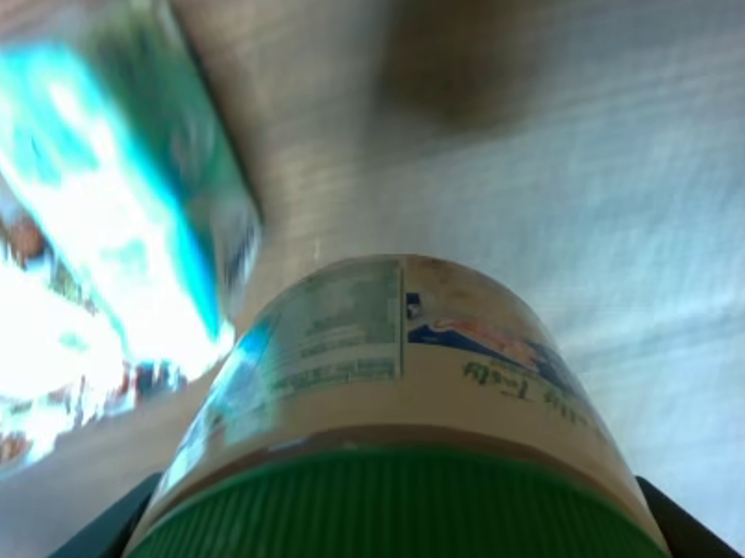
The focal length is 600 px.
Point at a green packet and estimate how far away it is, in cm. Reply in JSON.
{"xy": [80, 97], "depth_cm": 10.9}
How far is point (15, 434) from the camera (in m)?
0.234
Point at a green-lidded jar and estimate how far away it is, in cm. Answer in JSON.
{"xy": [399, 486], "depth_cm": 5.9}
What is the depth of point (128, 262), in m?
0.129
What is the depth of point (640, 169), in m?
0.149
